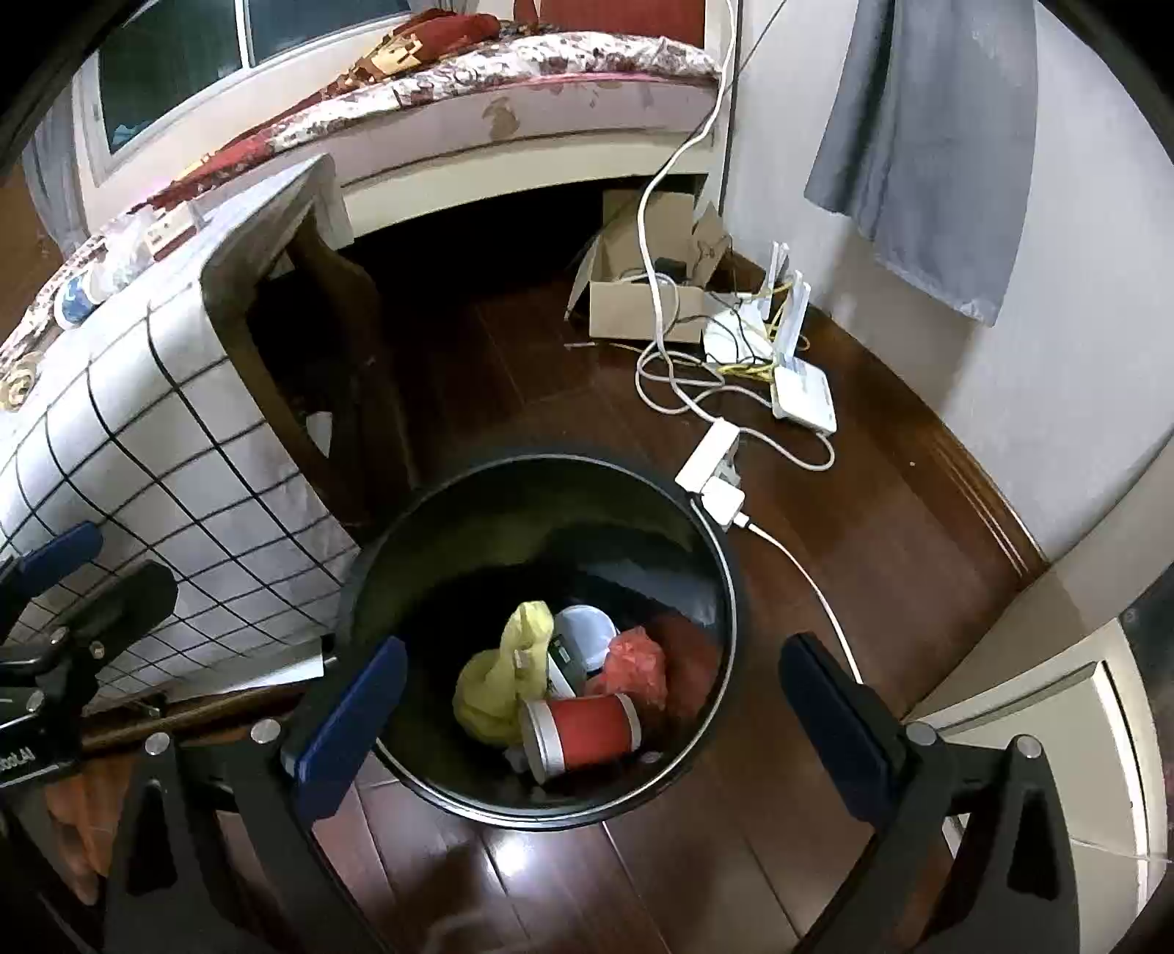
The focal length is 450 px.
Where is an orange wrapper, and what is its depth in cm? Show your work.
Position in the image: (635, 660)
Opposite edges: (604, 656), (667, 673)
Span in the image = sqrt((667 - 604)^2 + (673 - 656)^2) = 65 px
True span ≈ 5.8 cm
Distance = focal length * true span / span in the image = 450 * 5.8 / 65 = 40.2 cm
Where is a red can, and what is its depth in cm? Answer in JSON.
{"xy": [587, 734], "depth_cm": 29.3}
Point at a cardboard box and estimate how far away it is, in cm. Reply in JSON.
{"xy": [638, 293], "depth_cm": 68.5}
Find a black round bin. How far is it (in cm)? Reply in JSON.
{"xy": [722, 557], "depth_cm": 25.0}
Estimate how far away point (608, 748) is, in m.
0.296
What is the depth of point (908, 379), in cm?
58.7
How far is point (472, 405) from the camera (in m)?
0.688
